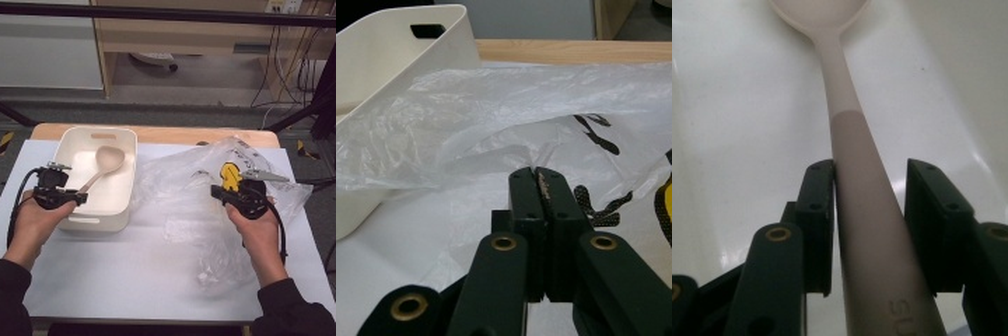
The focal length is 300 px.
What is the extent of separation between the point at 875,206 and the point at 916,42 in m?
0.187

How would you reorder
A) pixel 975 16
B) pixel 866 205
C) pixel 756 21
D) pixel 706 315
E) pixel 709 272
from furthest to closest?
1. pixel 756 21
2. pixel 975 16
3. pixel 709 272
4. pixel 866 205
5. pixel 706 315

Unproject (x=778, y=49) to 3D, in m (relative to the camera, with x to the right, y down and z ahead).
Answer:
(-0.043, -0.084, 0.215)

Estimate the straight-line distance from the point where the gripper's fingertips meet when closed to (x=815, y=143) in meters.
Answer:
0.086

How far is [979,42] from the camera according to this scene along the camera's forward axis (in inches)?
7.35

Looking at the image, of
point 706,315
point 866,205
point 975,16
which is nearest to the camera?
point 706,315

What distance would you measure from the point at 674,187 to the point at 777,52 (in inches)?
4.56

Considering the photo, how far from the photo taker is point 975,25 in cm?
18.6

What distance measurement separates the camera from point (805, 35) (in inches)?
8.73

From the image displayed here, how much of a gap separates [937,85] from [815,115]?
0.301 feet

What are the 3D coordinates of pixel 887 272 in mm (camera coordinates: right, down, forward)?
(11, 23, 68)

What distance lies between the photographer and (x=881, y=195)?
0.289ft

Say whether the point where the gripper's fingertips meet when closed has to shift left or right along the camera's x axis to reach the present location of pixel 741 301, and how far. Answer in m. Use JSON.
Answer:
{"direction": "left", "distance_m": 0.026}

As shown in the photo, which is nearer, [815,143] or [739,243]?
[739,243]

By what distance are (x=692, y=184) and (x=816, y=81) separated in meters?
0.103

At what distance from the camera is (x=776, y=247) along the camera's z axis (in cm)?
6.4

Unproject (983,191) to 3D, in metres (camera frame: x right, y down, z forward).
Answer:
(0.091, 0.015, 0.193)

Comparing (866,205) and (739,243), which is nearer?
(866,205)

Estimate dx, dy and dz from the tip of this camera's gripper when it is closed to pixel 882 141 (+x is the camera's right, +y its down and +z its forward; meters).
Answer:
(0.018, -0.024, 0.085)

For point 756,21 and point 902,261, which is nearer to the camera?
point 902,261

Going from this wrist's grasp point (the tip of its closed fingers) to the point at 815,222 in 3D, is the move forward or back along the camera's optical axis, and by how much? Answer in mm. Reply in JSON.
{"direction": "back", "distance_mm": 41}

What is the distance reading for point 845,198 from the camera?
9.1cm

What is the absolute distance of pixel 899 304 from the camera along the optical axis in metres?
0.062

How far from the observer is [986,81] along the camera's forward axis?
0.189 metres

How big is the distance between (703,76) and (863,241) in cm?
17.6

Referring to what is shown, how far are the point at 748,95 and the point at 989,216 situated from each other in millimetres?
171

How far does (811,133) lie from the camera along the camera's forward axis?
0.639ft
